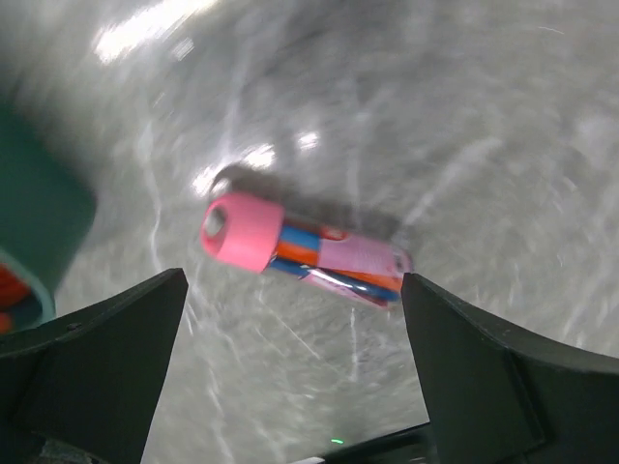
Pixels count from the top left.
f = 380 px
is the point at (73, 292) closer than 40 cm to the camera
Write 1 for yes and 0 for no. 1
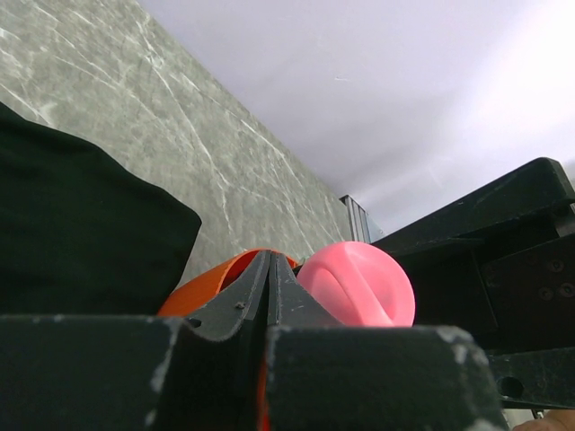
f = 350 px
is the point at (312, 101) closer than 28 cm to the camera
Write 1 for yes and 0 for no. 0
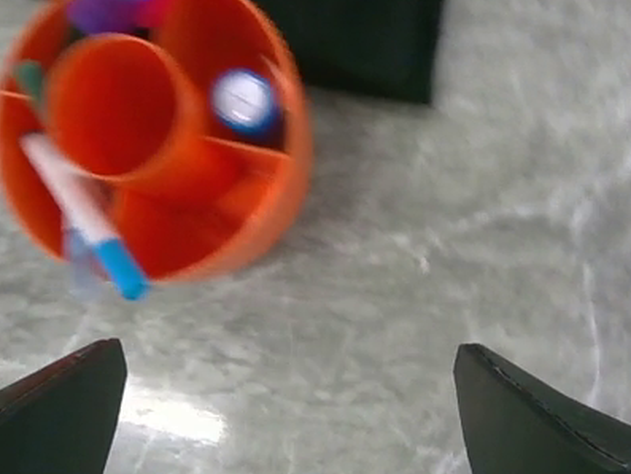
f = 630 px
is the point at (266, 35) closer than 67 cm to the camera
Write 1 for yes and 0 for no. 1
